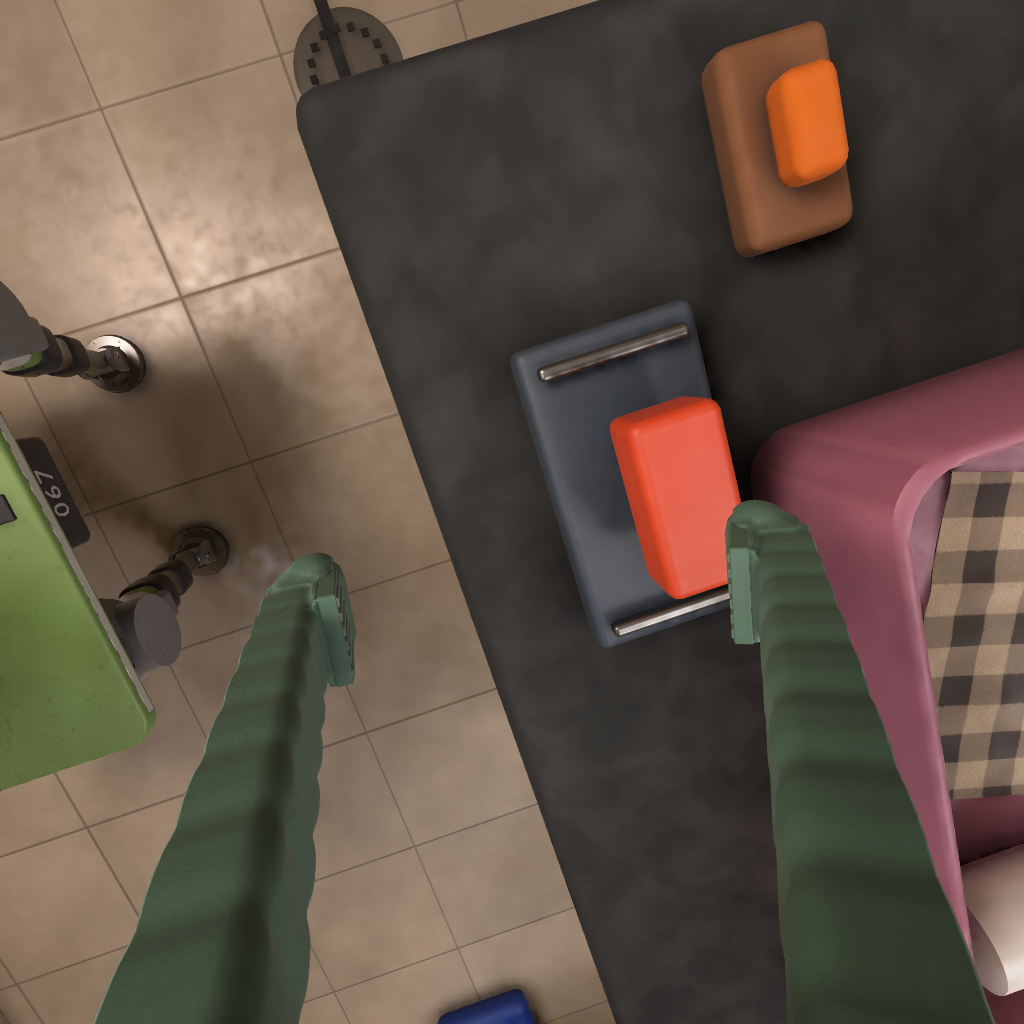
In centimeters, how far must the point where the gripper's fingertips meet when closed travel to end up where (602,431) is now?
12.5

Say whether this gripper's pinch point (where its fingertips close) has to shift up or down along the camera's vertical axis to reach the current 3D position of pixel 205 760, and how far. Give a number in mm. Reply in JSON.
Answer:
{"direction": "down", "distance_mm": 23}

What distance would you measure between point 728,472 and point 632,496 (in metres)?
0.047

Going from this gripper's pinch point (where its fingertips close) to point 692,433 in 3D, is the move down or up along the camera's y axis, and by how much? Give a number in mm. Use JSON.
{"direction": "up", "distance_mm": 60}

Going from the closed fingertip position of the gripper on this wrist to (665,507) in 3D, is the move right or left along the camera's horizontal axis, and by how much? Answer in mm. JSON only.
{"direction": "right", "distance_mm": 62}

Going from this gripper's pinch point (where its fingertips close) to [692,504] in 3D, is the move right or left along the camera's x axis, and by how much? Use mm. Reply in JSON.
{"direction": "right", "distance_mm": 75}

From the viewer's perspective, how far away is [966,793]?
1.427ft

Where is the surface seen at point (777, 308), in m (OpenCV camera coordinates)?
(0.156, -0.120, 0.356)

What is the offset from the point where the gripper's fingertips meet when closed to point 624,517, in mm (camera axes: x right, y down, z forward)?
(55, -22, 109)

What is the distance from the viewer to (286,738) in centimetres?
12.3

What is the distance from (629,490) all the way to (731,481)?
4.9 cm

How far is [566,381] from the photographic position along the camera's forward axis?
0.321m

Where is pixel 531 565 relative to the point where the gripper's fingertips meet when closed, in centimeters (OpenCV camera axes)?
(0.3, 0.8, 14.3)

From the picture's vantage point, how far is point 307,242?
104.7 cm

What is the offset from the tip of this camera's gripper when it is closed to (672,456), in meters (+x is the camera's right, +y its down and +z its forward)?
(0.064, -0.050, 0.041)

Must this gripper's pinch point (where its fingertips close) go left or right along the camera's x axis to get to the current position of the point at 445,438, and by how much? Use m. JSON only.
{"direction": "left", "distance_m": 0.047}

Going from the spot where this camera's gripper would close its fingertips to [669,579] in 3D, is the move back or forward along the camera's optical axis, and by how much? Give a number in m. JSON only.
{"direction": "forward", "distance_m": 0.057}

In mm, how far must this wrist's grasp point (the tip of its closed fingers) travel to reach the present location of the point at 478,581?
146

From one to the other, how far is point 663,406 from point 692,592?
0.296 feet

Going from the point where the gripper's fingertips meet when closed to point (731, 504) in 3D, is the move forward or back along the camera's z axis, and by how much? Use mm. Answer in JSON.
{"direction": "forward", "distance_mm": 49}
